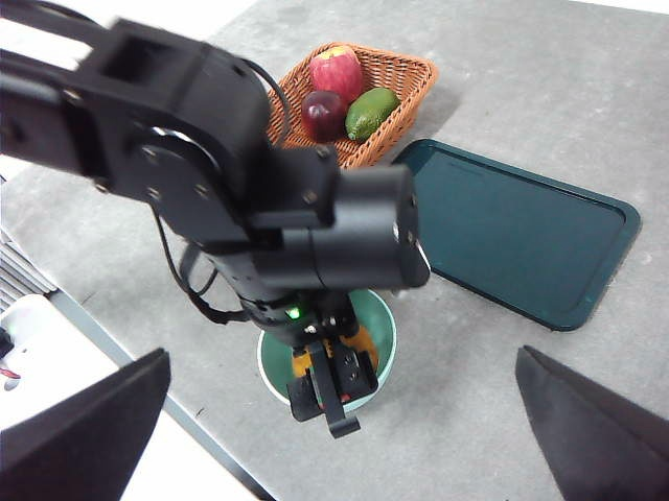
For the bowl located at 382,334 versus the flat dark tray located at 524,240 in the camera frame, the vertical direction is down.
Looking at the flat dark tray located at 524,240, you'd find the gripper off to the left in this shot.
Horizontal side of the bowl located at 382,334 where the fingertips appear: left
